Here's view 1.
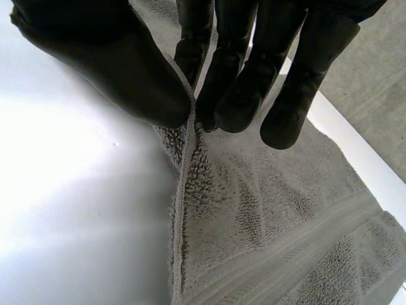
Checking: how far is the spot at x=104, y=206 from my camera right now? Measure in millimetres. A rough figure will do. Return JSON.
{"result_mm": 166}

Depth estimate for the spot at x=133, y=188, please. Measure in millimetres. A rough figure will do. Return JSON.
{"result_mm": 183}

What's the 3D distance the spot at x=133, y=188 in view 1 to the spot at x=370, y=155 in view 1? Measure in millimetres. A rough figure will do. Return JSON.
{"result_mm": 550}

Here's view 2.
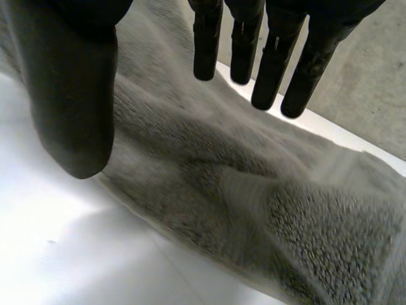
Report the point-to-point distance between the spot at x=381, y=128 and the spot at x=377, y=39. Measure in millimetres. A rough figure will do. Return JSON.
{"result_mm": 177}

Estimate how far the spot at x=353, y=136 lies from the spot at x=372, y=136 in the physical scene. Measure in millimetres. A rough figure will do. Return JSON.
{"result_mm": 36}

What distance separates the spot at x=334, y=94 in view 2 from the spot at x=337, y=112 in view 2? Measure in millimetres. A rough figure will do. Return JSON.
{"result_mm": 40}

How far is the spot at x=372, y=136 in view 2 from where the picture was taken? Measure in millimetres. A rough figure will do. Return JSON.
{"result_mm": 521}

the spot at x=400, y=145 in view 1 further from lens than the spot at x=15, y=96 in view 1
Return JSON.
{"result": true}

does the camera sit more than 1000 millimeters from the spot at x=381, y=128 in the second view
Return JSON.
{"result": false}

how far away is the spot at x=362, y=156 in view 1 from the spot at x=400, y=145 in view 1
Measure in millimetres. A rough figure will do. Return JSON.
{"result_mm": 102}

